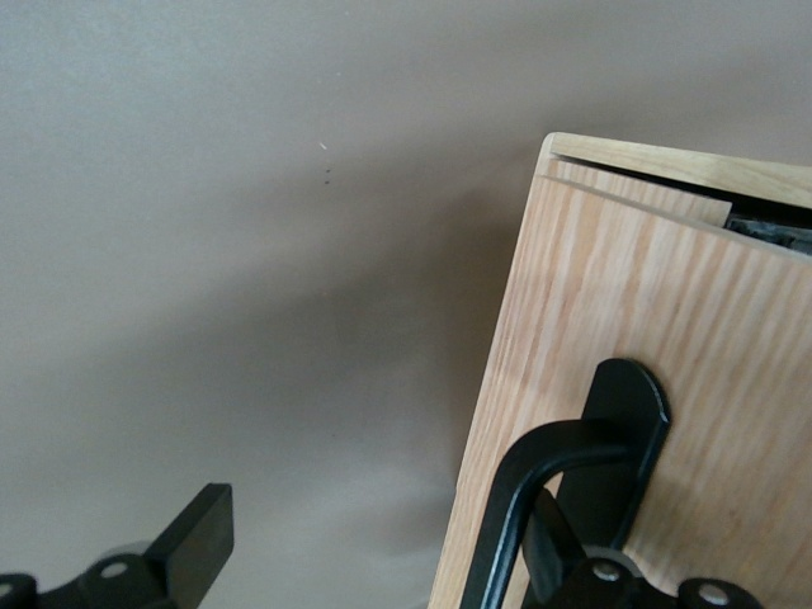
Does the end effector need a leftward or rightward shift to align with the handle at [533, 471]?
I'd say right.
